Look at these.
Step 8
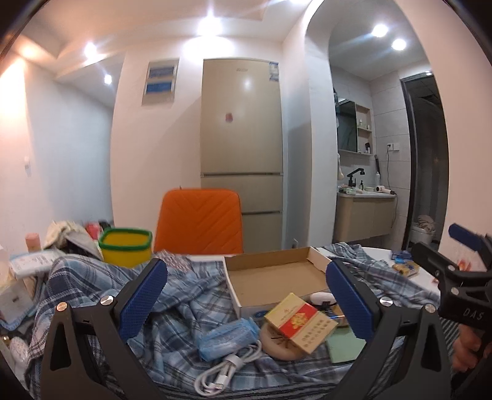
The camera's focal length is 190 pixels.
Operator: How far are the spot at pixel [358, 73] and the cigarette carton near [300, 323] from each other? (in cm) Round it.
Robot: approx. 264cm
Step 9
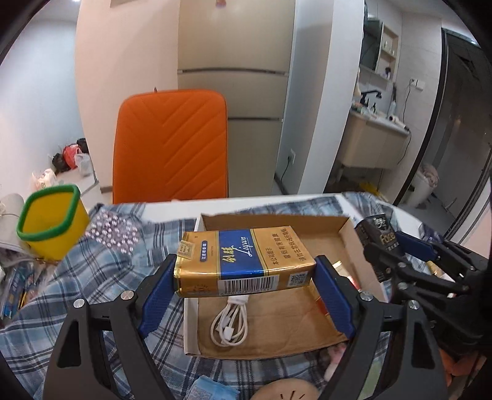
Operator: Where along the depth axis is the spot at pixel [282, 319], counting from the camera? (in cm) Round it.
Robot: approx. 19cm
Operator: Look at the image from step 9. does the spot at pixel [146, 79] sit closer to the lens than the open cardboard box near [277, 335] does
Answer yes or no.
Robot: no
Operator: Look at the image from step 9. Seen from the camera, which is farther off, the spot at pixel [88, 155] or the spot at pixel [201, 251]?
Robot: the spot at pixel [88, 155]
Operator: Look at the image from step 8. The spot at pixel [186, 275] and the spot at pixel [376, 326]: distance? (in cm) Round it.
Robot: approx. 42cm
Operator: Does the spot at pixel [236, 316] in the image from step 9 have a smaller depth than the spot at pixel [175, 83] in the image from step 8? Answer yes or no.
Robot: yes
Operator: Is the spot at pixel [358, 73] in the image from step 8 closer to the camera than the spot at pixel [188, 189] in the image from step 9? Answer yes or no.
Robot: no
